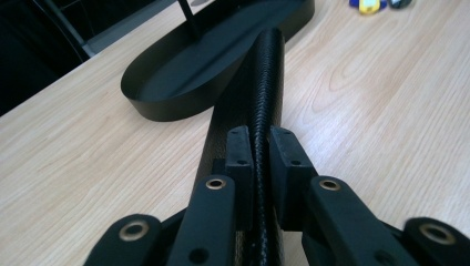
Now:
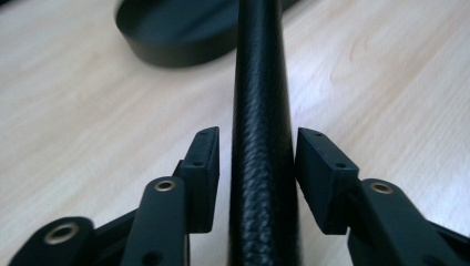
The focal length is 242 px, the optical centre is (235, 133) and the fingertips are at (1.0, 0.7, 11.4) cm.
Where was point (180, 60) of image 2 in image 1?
[178, 113]
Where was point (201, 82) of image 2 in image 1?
[196, 129]
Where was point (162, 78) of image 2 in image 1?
[162, 130]
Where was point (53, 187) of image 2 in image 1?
[63, 241]
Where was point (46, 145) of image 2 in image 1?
[60, 203]
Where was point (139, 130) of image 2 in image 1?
[140, 179]
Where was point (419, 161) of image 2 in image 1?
[408, 177]
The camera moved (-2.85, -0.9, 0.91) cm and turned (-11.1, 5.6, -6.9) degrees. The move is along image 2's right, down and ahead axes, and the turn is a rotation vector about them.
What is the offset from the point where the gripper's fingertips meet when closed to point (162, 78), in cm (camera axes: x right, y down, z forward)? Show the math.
Match in image 1: (162, 130)
Lens distortion: small
Corrected for the turn = (162, 130) rotated by (11.1, -5.6, 6.9) degrees = (137, 71)
Shift in x = 137 - 162 = -25 px
Pixels from centre = 137 - 235 = -98 px
Depth = (focal length * move right - pixels from centre * move ahead) / shift = (242 * (-2.85) - (-98) * 0.91) / (-25) = (-689.7 - (-89.18)) / (-25) = -600.52 / (-25) = 24.0 cm
Right of the camera = (x - centre x) * depth / focal length = (162 - 235) * 24.0 / 242 = -7.2 cm
Down from the camera = (y - centre y) * depth / focal length = (78 - 133) * 24.0 / 242 = -5.5 cm
From the fingertips = (right, down, depth) - fingertips = (-7.2, -5.5, 24.0) - (1.0, 0.7, 11.4) = (-8.2, -6.2, 12.6) cm
Between the fingers? no
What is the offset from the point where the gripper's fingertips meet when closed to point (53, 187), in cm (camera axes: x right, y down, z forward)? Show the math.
Match in image 1: (63, 241)
Lens distortion: small
Corrected for the turn = (63, 241) rotated by (11.1, -5.6, 6.9) degrees = (27, 172)
Shift in x = 27 - 53 = -26 px
Pixels from centre = 27 - 235 = -208 px
Depth = (focal length * move right - pixels from centre * move ahead) / shift = (242 * (-2.85) - (-208) * 0.91) / (-26) = (-689.7 - (-189.28)) / (-26) = -500.42 / (-26) = 19.2 cm
Right of the camera ≈ -14.6 cm
Down from the camera ≈ 4.4 cm
From the fingertips = (right, down, depth) - fingertips = (-14.6, 4.4, 19.2) - (1.0, 0.7, 11.4) = (-15.6, 3.7, 7.8) cm
Between the fingers? no
